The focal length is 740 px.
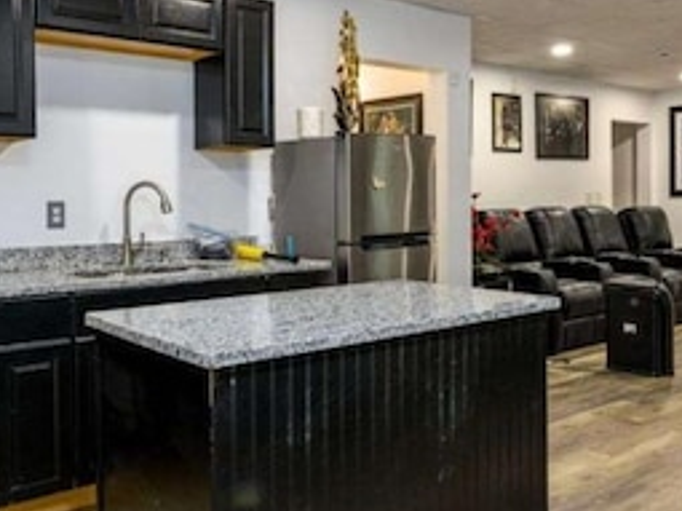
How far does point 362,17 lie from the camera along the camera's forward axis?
4743mm

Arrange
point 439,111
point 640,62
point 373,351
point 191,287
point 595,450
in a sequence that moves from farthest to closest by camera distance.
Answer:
point 640,62 > point 439,111 > point 595,450 > point 191,287 > point 373,351

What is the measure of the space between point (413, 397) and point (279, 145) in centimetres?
237

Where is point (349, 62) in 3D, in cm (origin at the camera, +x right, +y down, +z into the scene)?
(4, -115, 433)

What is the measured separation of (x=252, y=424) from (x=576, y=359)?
14.8 feet

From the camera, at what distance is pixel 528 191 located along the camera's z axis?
26.1 ft

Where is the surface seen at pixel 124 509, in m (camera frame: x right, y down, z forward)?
(-0.59, 0.68, 2.02)

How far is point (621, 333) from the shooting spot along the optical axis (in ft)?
17.4

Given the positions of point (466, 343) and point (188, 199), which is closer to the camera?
point (466, 343)

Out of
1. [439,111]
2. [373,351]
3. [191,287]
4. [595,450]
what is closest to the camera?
[373,351]

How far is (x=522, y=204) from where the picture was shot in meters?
7.88

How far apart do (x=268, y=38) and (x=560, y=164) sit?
5191mm

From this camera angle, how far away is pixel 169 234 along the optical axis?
3.91m

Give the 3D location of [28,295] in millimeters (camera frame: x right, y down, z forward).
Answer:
(-1180, 145, 2720)

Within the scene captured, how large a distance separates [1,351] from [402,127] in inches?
176

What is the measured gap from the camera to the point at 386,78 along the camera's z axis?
22.1ft

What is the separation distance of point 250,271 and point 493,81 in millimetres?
4888

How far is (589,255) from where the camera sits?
7.45m

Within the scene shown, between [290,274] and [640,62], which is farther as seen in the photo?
[640,62]

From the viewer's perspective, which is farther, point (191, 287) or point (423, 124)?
point (423, 124)

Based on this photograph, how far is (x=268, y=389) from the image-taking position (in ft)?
5.70

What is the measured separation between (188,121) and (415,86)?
284cm

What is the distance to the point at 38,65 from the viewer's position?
3379 millimetres
